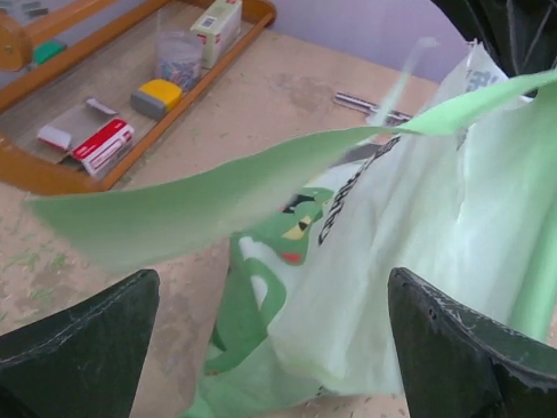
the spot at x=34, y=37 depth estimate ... 32.8 centimetres
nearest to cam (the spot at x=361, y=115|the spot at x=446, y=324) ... the spot at x=446, y=324
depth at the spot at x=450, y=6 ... 29.3 centimetres
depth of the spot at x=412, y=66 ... 71.5 centimetres
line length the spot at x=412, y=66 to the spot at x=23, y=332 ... 72.7 centimetres
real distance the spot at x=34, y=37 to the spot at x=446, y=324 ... 35.1 centimetres
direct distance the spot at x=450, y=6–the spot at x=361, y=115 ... 30.8 centimetres
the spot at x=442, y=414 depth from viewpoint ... 9.6 centimetres
